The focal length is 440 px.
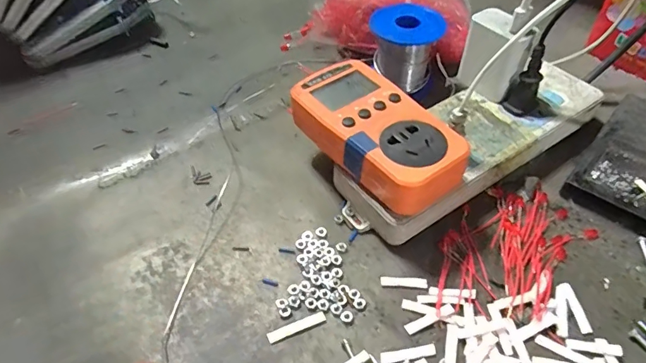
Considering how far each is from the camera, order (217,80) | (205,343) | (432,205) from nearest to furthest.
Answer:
1. (205,343)
2. (432,205)
3. (217,80)

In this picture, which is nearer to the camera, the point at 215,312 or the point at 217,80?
the point at 215,312

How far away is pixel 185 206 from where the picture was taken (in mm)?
335

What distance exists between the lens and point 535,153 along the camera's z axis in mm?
345

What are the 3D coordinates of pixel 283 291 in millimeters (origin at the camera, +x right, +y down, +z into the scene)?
(-25, 70, 282)

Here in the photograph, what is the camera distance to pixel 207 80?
0.43 m

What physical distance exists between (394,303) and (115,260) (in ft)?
0.62

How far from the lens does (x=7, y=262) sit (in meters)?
0.31

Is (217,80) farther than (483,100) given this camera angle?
Yes

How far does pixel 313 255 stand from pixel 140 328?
11.6 centimetres

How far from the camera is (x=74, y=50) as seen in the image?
46.3 centimetres

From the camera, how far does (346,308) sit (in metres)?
0.28

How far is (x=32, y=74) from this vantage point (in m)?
0.46

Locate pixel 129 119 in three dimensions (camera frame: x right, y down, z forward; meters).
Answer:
(-0.176, -0.056, 0.402)

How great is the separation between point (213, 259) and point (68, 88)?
0.889 feet

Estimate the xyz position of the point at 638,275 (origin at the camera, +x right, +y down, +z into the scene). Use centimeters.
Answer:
(20.7, 6.1, 28.9)

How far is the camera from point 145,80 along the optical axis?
439 mm

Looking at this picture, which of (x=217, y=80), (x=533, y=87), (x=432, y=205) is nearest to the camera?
(x=432, y=205)

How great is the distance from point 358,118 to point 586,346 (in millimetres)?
192

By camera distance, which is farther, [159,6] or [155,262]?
[159,6]

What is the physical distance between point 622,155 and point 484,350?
20.1 cm

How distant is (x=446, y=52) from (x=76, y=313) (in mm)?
362

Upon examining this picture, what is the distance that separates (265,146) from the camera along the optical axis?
375 mm
